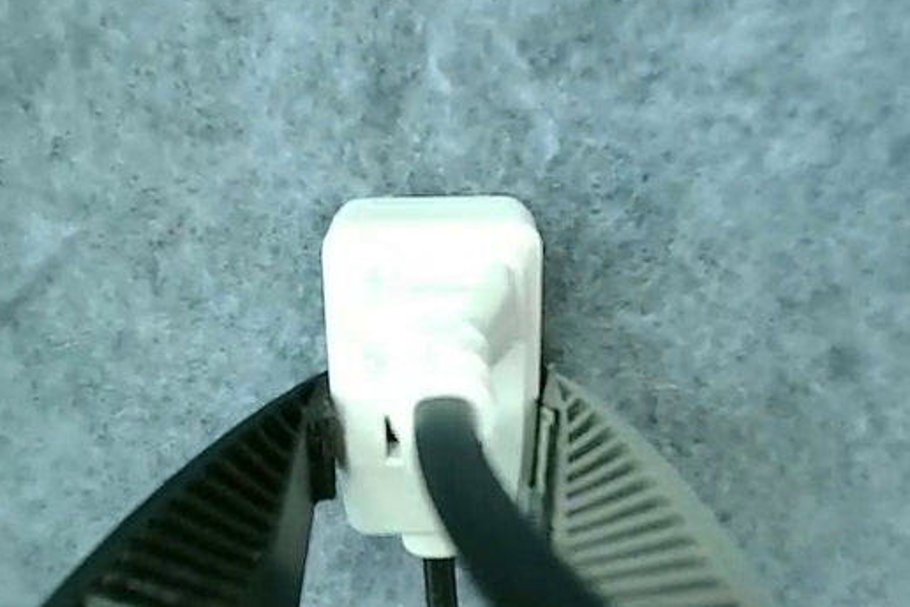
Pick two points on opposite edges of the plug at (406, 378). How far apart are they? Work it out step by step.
Actual span: about 3.1 cm
Endpoints: (330, 378), (540, 378)
Span in pixels = 540 - 330 = 210 px
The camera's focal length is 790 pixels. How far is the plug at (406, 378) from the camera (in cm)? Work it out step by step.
Depth = focal length * actual span / span in pixels = 790 * 3.1 / 210 = 11.7 cm
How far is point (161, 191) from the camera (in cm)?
12.5
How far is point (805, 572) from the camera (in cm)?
13.8
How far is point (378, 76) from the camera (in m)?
0.116
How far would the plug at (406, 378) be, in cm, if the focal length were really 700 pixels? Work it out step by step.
Depth = focal length * actual span / span in pixels = 700 * 3.1 / 210 = 10.3 cm
